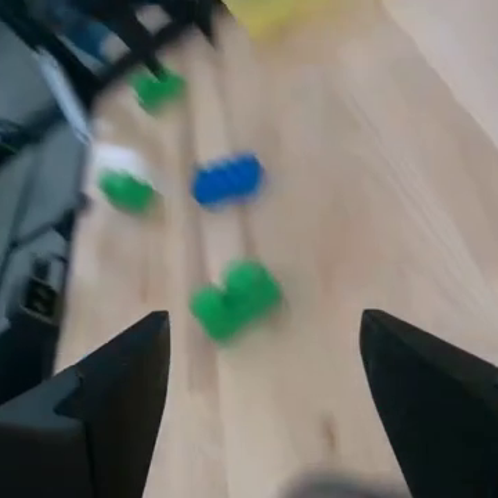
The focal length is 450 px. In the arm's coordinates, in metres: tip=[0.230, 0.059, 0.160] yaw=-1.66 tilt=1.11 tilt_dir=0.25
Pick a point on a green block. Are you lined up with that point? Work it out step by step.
Green block: pixel (127, 192)
Where the gripper would land, going straight down: (432, 461)
Offset right in the image ~ -0.225 m
Offset up in the image ~ 0.284 m
Image right, in the arm's axes = (cos(yaw), sin(yaw)) = (cos(-1.66), sin(-1.66)) = (-0.089, -0.996)
Image up, in the arm's axes = (-sin(yaw), cos(yaw)) = (0.996, -0.089)
Move = offset right * image right + offset up * image up = -0.225 * (-0.089, -0.996) + 0.284 * (0.996, -0.089) = (0.303, 0.199) m
Goal = tip + move = (0.230, 0.059) + (0.303, 0.199) = (0.533, 0.258) m
Distance to move = sqrt(0.303**2 + 0.199**2) = 0.363 m
Lined up (within 0.02 m)? 0.363 >= 0.02, so no
